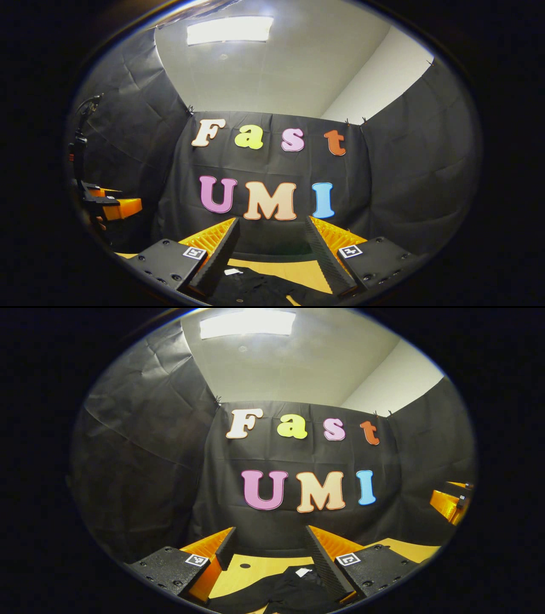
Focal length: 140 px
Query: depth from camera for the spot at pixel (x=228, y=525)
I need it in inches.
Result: 31.3 inches
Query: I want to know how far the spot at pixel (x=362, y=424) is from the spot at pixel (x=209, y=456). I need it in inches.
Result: 52.0 inches
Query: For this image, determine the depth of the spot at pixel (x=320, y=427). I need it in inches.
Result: 38.6 inches
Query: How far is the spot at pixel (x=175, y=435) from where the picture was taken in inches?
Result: 22.4 inches
